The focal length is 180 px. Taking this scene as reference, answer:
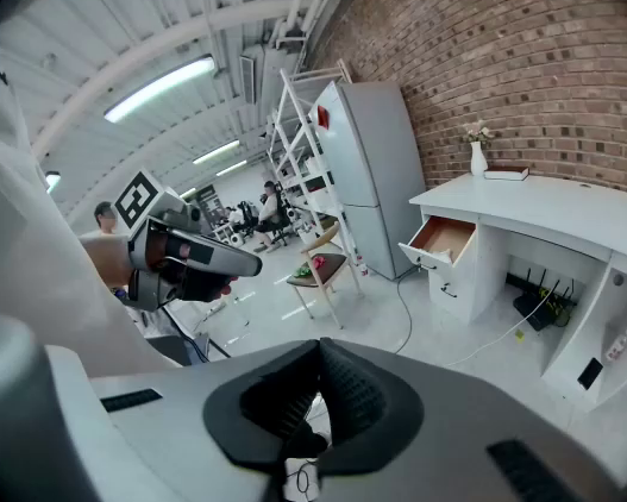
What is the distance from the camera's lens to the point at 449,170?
3.770 ft

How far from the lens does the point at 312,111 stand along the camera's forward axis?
132.2 cm

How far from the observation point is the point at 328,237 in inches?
43.69

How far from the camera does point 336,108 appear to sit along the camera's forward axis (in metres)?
1.031

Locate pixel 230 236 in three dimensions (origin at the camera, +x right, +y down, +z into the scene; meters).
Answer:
(-2.437, -0.429, 4.996)

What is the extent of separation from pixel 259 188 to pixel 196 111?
2703 millimetres

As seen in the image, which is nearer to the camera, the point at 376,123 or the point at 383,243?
the point at 376,123

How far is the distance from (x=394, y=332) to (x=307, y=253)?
81.2 centimetres

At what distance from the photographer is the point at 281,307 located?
72.56 inches

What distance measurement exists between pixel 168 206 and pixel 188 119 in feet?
13.156

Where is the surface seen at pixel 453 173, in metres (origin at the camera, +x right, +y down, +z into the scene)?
(1.091, -0.605, 1.116)

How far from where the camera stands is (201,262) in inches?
7.00

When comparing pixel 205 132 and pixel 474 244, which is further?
pixel 205 132

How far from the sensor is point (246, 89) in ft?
7.268

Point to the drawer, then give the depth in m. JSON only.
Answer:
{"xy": [445, 238], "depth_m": 0.873}

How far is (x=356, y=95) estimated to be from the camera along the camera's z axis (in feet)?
3.184

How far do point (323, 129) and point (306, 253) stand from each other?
1070mm

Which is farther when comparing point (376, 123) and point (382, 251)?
point (382, 251)
